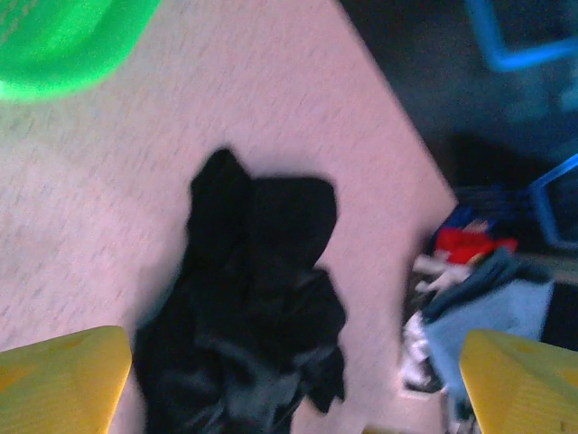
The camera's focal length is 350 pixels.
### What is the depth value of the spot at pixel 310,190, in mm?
370

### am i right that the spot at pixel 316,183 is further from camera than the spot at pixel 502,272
No.

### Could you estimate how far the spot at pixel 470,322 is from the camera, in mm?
526

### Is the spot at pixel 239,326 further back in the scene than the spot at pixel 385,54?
No.

